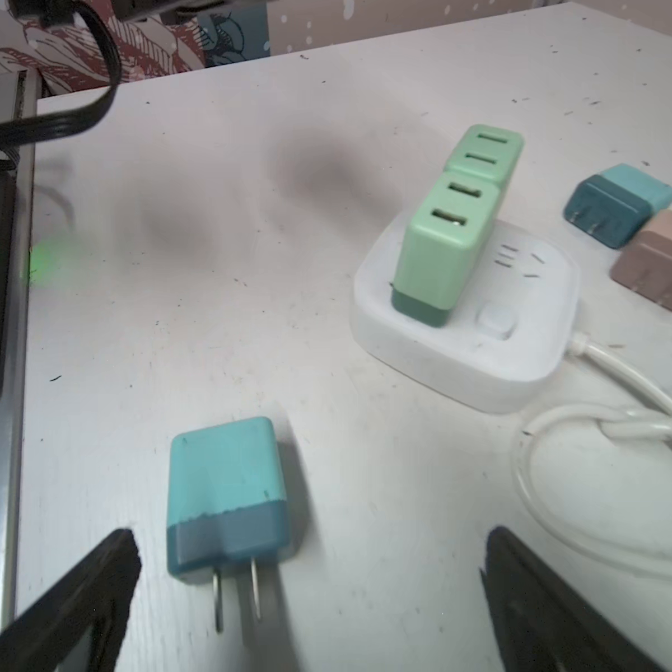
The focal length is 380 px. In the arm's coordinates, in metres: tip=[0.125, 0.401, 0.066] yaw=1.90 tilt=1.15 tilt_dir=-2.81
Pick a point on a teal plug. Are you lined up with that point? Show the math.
Teal plug: at (229, 523)
Where the gripper would land if it went straight down: (310, 581)
Error right in the picture ≈ -0.026 m
Error up in the picture ≈ 0.012 m
Picture right, in the arm's axes = (cos(yaw), sin(yaw)) = (cos(1.90), sin(1.90)) = (-0.323, 0.946)
Picture up, in the arm's axes = (-sin(yaw), cos(yaw)) = (-0.946, -0.323)
Move = error right × picture right + error up × picture up = -0.026 × (-0.323, 0.946) + 0.012 × (-0.946, -0.323) = (-0.003, -0.028) m
Goal = tip + move = (0.125, 0.401) + (-0.003, -0.028) = (0.122, 0.373) m
Distance to move = √((-0.003)² + (-0.028)²) = 0.028 m
Lined up (within 0.02 m)? 0.028 ≥ 0.02, so no
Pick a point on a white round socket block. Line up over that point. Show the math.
White round socket block: at (486, 360)
Where the gripper would land if it went straight down: (310, 581)
Error right in the picture ≈ 0.075 m
Error up in the picture ≈ 0.069 m
Picture right, in the arm's axes = (cos(yaw), sin(yaw)) = (cos(1.90), sin(1.90)) = (-0.323, 0.946)
Picture up, in the arm's axes = (-sin(yaw), cos(yaw)) = (-0.946, -0.323)
Move = error right × picture right + error up × picture up = 0.075 × (-0.323, 0.946) + 0.069 × (-0.946, -0.323) = (-0.089, 0.049) m
Goal = tip + move = (0.125, 0.401) + (-0.089, 0.049) = (0.036, 0.450) m
Distance to move = √((-0.089)² + 0.049²) = 0.102 m
Lined up to begin with (within 0.02 m)? 0.102 ≥ 0.02, so no
